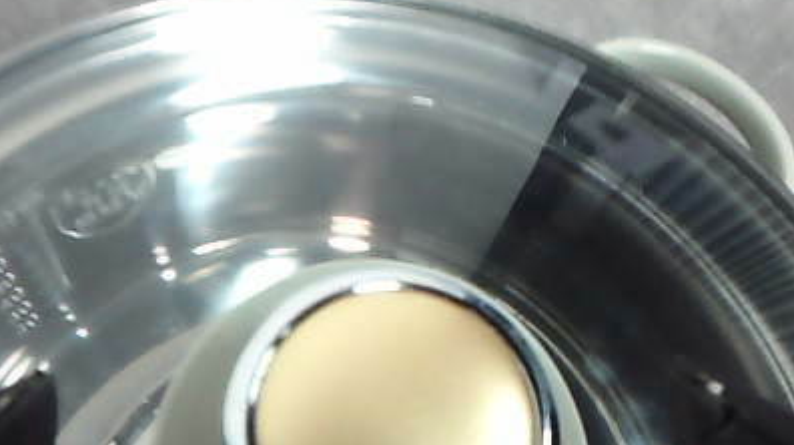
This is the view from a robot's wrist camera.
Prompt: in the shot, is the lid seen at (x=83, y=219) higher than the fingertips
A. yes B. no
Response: A. yes

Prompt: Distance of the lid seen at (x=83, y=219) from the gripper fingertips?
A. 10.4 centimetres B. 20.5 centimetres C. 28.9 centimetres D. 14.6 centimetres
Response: A. 10.4 centimetres

